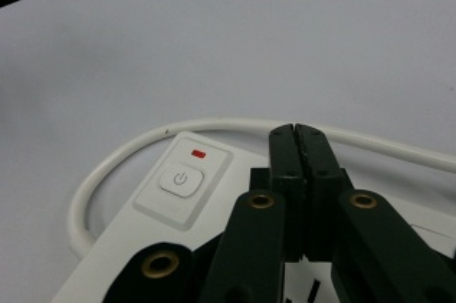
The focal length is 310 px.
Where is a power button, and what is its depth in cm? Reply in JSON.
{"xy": [181, 177], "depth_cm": 12.9}
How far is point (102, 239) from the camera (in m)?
0.119
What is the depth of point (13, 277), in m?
0.140
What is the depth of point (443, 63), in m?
0.188
